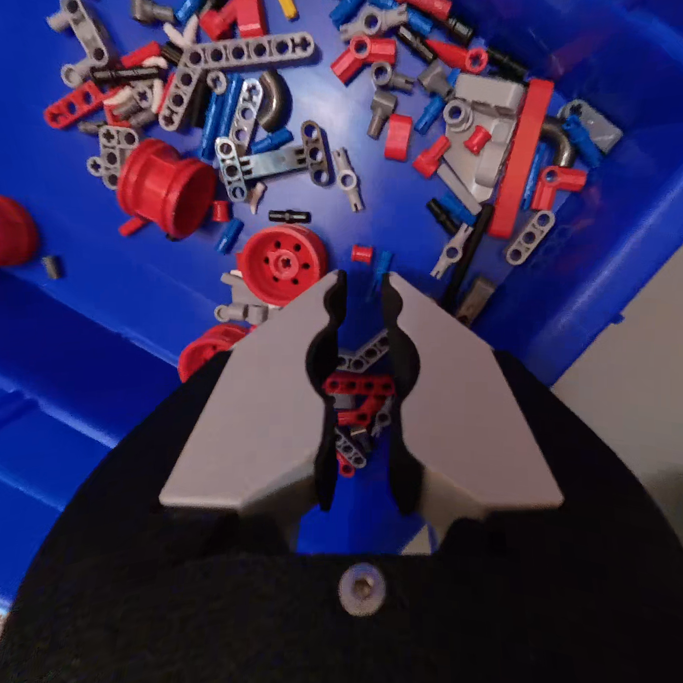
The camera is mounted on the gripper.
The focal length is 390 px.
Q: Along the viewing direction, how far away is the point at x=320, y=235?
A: 16 cm.
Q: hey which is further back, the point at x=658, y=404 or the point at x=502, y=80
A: The point at x=658, y=404.
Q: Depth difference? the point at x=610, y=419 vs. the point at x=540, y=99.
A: 5 cm.
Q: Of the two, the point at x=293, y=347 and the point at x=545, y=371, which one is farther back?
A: The point at x=545, y=371.
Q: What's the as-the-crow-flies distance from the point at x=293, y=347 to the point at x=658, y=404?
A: 18 cm.
